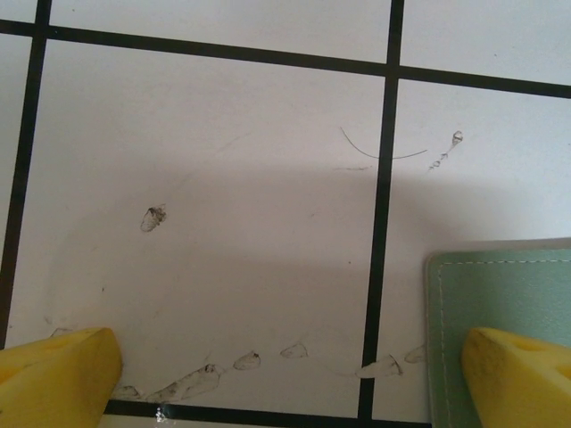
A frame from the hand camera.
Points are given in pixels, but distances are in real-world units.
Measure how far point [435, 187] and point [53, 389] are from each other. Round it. Roughly 4 inches.
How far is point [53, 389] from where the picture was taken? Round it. Roughly 3 inches.
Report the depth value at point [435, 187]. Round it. Roughly 4 inches.
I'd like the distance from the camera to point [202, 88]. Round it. Roughly 4 inches.
